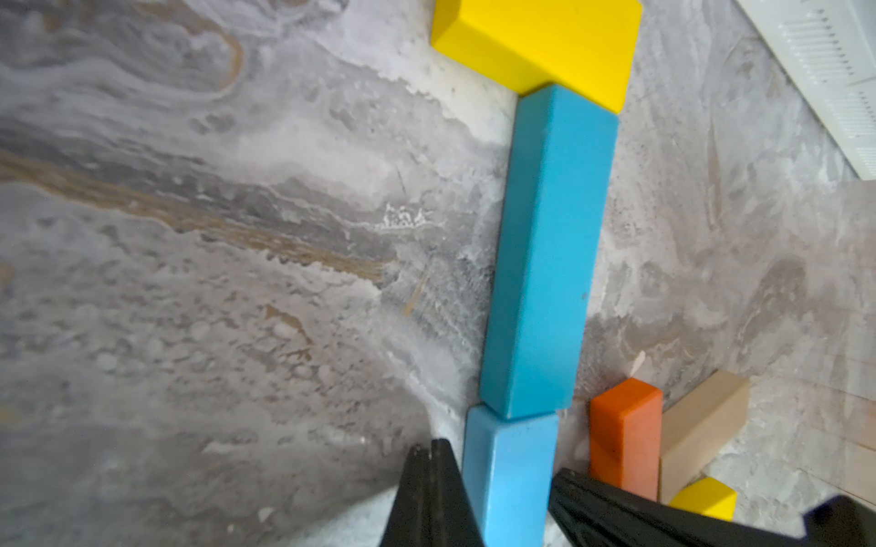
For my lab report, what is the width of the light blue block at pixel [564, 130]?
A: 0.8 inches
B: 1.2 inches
B
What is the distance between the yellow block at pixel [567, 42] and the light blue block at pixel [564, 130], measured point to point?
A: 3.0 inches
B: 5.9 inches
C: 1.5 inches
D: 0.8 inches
D
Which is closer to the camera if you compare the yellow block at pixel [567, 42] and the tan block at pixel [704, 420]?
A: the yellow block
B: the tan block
A
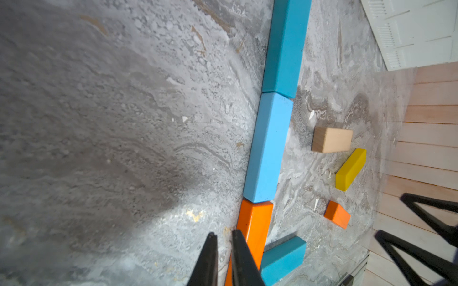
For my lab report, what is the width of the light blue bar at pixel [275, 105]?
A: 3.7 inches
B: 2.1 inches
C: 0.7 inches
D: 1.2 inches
D
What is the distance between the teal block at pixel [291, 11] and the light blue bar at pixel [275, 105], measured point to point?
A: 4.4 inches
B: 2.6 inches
B
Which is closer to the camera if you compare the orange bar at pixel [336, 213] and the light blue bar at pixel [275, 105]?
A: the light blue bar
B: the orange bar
A
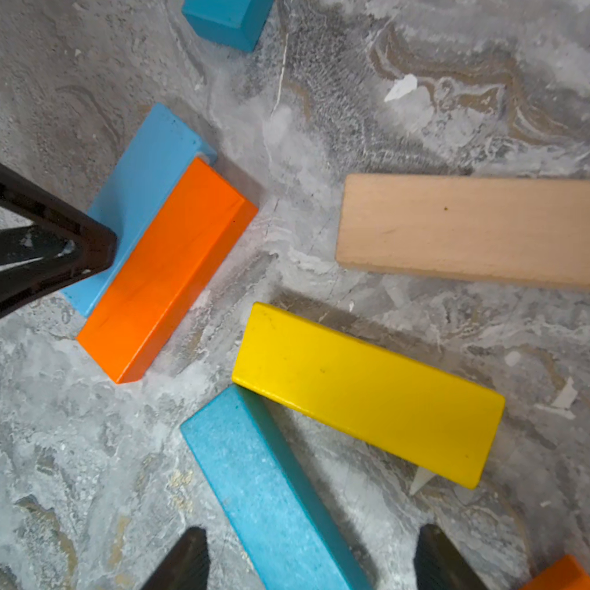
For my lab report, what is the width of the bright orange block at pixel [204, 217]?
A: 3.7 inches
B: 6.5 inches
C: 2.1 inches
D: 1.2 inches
D
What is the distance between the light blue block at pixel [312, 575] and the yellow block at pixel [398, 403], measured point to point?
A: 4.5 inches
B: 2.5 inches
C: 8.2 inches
B
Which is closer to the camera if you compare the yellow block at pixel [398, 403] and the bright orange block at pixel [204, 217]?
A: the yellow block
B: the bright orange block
A
